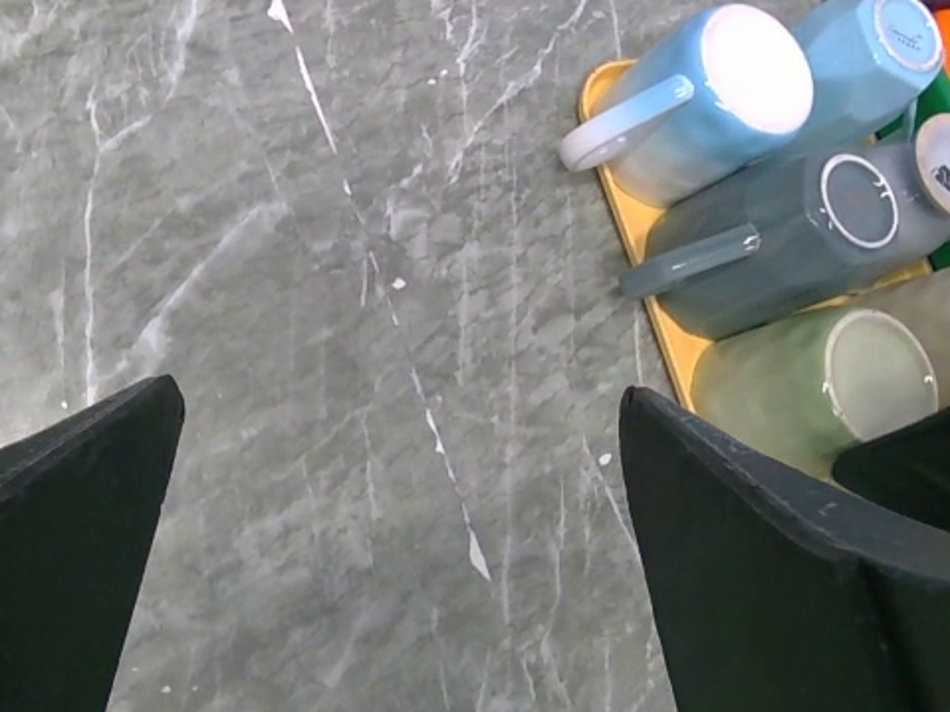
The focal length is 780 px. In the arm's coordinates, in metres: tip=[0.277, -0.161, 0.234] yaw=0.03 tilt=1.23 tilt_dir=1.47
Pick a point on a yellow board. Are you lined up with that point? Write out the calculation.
Yellow board: pixel (635, 215)
Where the gripper would land if lowered straight down: (248, 494)
Error right in the image ≈ 0.206 m
Error up in the image ≈ 0.167 m
Image right, in the arm's axes = (cos(yaw), sin(yaw)) = (cos(0.03), sin(0.03)) = (1.000, 0.030)
Image up, in the arm's axes = (-sin(yaw), cos(yaw)) = (-0.030, 1.000)
Move = error right * image right + error up * image up = 0.206 * (1.000, 0.030) + 0.167 * (-0.030, 1.000) = (0.201, 0.173) m
Target = tip + move = (0.277, -0.161) + (0.201, 0.173) = (0.478, 0.012) m
Distance to move = sqrt(0.201^2 + 0.173^2) = 0.265 m
Lined up (within 0.02 m)? 0.265 >= 0.02, so no
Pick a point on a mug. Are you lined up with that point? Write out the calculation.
Mug: pixel (718, 96)
Where the gripper would land if lowered straight down: (248, 494)
Error right in the image ≈ 0.196 m
Error up in the image ≈ 0.190 m
Image right, in the arm's axes = (cos(yaw), sin(yaw)) = (cos(0.03), sin(0.03)) = (1.000, 0.030)
Image up, in the arm's axes = (-sin(yaw), cos(yaw)) = (-0.030, 1.000)
Move = error right * image right + error up * image up = 0.196 * (1.000, 0.030) + 0.190 * (-0.030, 1.000) = (0.190, 0.196) m
Target = tip + move = (0.277, -0.161) + (0.190, 0.196) = (0.467, 0.035) m
Distance to move = sqrt(0.190^2 + 0.196^2) = 0.273 m
Lined up (within 0.02 m)? 0.273 >= 0.02, so no
